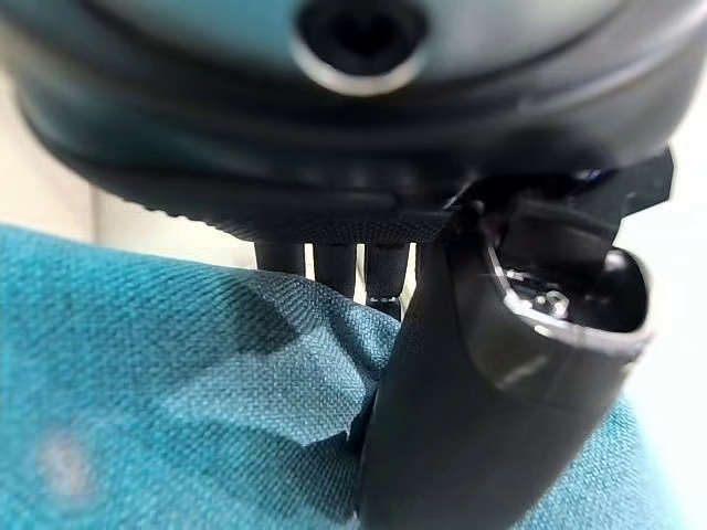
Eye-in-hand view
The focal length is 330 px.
**Question:** the camera and the spot at pixel (456, 156) less than 3 centimetres apart? (Y/N)
**Answer:** N

**Question:** What's the camera's distance to the spot at pixel (183, 124) (cm)?
**Answer:** Around 5.5 centimetres

**Question:** If I'm looking through this camera, how far away is the spot at pixel (29, 367) (cm)?
**Answer:** Around 7.9 centimetres

**Question:** Between the spot at pixel (29, 306) and the spot at pixel (519, 321), what's closest to the camera?
**Answer:** The spot at pixel (519, 321)

**Question:** distance camera the spot at pixel (72, 351)
In cm, please.
**Answer:** Around 8.4 centimetres

**Question:** For this image, determine the depth of the spot at pixel (150, 395). In cm, please.
**Answer:** Around 8.8 centimetres

